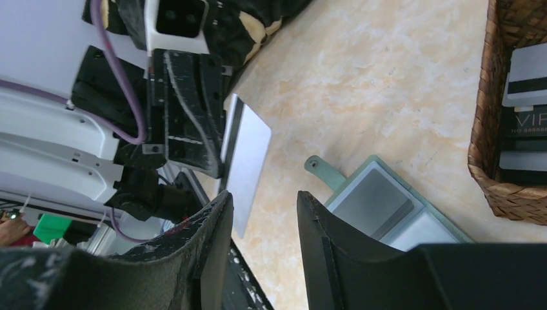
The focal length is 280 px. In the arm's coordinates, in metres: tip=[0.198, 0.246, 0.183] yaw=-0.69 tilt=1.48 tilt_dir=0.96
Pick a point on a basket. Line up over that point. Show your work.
Basket: at (517, 16)
Going straight down, the gripper lands at: (396, 255)
Error right in the image ≈ 0.153 m
Error up in the image ≈ 0.141 m
Image right, in the arm's axes = (cos(yaw), sin(yaw)) = (cos(-0.69), sin(-0.69)) = (0.771, -0.637)
Image up, in the arm's axes = (-sin(yaw), cos(yaw)) = (0.637, 0.771)
Move = error right * image right + error up * image up = 0.153 * (0.771, -0.637) + 0.141 * (0.637, 0.771) = (0.208, 0.011) m
Goal = tip + move = (0.198, 0.246) + (0.208, 0.011) = (0.406, 0.257) m
Distance to move = sqrt(0.208^2 + 0.011^2) = 0.208 m
Lined up before the move (within 0.02 m)? 0.208 >= 0.02, so no
